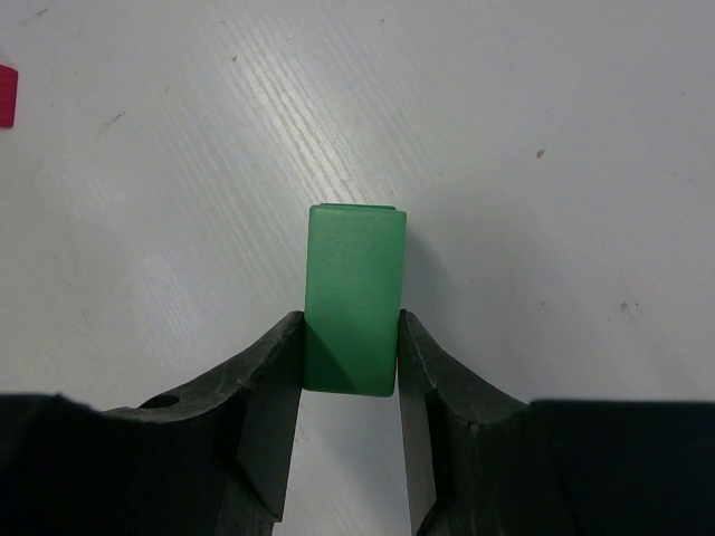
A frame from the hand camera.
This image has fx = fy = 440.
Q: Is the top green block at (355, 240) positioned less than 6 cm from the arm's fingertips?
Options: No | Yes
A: Yes
